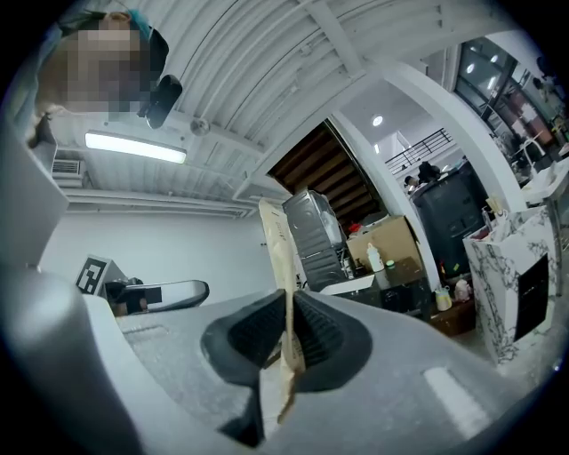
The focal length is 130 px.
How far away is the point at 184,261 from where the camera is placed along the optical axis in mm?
1929

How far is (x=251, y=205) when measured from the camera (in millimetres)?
2964

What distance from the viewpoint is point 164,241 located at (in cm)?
181.0

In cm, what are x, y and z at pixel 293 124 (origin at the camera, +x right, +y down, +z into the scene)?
(9.0, -129.8, 154.6)

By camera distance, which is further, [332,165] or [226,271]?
[226,271]

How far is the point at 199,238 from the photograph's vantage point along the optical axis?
229.7 cm

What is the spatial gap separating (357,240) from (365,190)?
1.860 meters

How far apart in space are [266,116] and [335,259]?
6.655ft

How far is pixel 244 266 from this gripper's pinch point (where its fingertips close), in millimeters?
2902

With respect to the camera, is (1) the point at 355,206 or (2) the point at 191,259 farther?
(1) the point at 355,206

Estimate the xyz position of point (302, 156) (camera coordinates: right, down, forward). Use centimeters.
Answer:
(27.0, -113.9, 216.9)

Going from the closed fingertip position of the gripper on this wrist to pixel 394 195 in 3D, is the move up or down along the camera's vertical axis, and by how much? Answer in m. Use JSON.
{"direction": "up", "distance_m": 0.309}

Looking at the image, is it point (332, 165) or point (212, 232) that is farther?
point (212, 232)

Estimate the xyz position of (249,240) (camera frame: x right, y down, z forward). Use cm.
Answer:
(-89.7, 41.8, 311.7)

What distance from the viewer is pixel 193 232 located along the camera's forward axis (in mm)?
2253

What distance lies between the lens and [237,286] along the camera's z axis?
2414 mm

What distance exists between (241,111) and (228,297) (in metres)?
2.940

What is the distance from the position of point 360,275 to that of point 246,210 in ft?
8.759

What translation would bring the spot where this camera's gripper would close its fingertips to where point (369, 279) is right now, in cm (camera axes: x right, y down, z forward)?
(57.7, 34.0, 69.8)

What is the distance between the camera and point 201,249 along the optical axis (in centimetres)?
224.1

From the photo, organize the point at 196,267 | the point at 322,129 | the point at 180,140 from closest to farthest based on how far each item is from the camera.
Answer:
the point at 180,140 → the point at 322,129 → the point at 196,267

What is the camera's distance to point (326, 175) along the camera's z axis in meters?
2.416

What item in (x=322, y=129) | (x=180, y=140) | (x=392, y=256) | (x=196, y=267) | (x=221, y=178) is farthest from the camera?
(x=221, y=178)

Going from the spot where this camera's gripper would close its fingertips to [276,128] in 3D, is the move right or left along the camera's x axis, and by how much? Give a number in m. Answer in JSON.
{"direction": "left", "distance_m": 0.153}

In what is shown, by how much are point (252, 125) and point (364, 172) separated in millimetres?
2140

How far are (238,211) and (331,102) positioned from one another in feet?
8.979

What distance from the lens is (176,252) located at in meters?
1.890
